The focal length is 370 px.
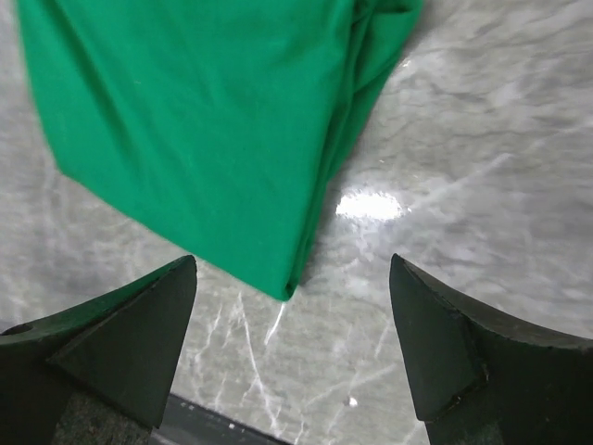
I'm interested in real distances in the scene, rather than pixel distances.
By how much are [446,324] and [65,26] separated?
0.909 feet

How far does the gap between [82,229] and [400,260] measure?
0.352 meters

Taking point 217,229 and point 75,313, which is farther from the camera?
point 217,229

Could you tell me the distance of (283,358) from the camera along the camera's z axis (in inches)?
11.75

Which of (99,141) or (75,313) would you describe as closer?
(75,313)

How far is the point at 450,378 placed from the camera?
8.5 centimetres

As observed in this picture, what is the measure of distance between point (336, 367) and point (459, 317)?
0.211 metres

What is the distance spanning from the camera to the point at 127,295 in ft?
0.327

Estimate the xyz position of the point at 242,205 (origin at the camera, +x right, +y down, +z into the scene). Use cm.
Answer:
(-3.8, -1.0, 22.7)

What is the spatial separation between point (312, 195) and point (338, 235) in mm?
44

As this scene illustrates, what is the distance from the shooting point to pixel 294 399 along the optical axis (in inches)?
12.13

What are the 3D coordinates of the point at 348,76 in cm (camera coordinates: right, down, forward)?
(2.2, -7.1, 17.9)

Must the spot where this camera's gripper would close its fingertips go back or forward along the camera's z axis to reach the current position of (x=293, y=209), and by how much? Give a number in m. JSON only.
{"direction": "forward", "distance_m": 0.062}

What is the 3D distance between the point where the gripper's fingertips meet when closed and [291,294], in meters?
0.106

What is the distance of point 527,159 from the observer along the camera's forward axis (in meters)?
0.179

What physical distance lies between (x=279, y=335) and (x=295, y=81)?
195mm

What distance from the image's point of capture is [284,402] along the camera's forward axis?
0.315 meters

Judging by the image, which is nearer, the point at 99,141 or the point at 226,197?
the point at 226,197

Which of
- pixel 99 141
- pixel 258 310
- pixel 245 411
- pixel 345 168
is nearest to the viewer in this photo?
pixel 345 168

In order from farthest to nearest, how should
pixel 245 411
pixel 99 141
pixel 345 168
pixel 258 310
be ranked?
pixel 245 411
pixel 258 310
pixel 99 141
pixel 345 168

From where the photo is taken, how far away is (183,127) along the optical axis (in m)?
0.228

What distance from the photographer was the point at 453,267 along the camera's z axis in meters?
0.213

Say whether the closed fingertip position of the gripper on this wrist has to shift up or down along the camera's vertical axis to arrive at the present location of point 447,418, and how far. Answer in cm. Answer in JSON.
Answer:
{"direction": "down", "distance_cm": 3.0}

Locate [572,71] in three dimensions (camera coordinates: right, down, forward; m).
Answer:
(0.120, -0.067, 0.161)

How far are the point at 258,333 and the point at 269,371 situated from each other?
3.8 centimetres

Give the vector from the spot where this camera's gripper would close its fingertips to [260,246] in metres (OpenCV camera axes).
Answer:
(-0.022, -0.002, 0.083)

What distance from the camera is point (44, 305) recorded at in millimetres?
462
